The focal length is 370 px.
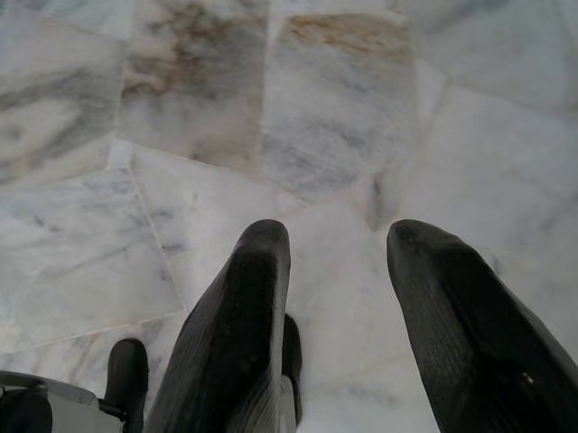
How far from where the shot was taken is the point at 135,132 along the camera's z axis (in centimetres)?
76.7

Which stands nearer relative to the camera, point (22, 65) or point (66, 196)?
point (66, 196)

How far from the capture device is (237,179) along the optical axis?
2.397ft

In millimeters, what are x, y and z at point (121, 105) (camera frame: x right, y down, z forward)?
(-364, -237, 786)

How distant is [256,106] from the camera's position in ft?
2.506

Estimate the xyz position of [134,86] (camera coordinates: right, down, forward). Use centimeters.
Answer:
(-34.0, -28.4, 79.6)

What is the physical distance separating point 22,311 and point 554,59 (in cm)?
127.8

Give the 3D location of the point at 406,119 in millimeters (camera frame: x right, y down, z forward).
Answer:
(244, -197, 750)

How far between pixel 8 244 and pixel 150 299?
12.77 inches

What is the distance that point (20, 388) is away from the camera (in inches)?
13.77

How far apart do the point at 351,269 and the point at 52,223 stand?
0.605 meters

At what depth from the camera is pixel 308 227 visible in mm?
703

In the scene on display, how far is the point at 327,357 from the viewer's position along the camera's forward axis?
0.647 meters

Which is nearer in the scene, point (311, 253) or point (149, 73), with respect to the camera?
point (311, 253)

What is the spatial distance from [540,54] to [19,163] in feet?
3.944

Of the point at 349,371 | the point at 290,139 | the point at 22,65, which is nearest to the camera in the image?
the point at 349,371

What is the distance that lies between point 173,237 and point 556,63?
37.58 inches

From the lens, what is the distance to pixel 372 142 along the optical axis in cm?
73.5

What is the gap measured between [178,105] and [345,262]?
1.577 ft

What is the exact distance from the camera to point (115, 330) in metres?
0.683

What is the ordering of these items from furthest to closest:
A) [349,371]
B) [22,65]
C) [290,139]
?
[22,65], [290,139], [349,371]

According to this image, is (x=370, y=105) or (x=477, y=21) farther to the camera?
(x=477, y=21)

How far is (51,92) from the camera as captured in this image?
0.821m
